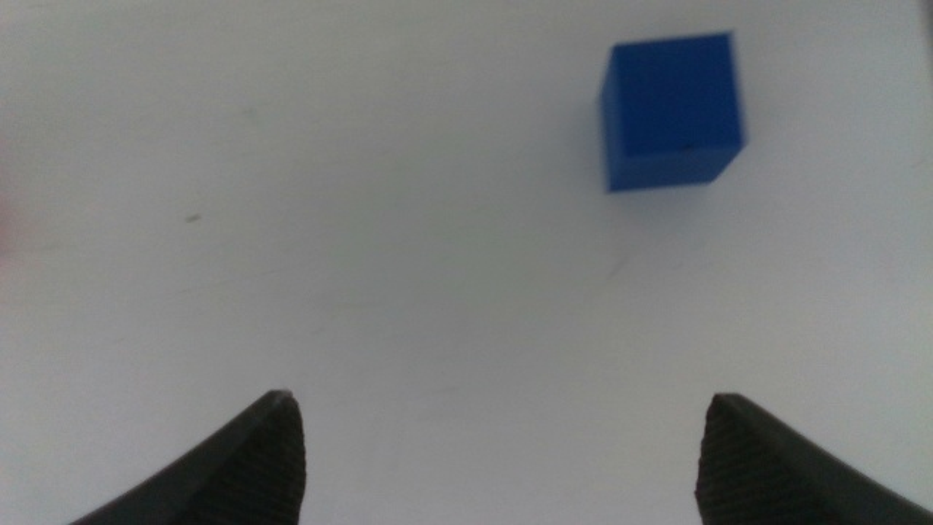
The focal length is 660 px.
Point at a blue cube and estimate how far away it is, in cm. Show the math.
Pixel: (668, 99)
Opposite edges: (664, 42), (678, 184)
Apparent span = √((678 − 664)² + (184 − 42)²) = 143 px
Real span ≈ 6.5 cm
Distance from the camera = focal length × real span / apparent span = 660 × 6.5 / 143 = 30.0 cm
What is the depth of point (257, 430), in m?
0.097
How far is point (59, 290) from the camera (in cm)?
34.7
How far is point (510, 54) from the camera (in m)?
0.348
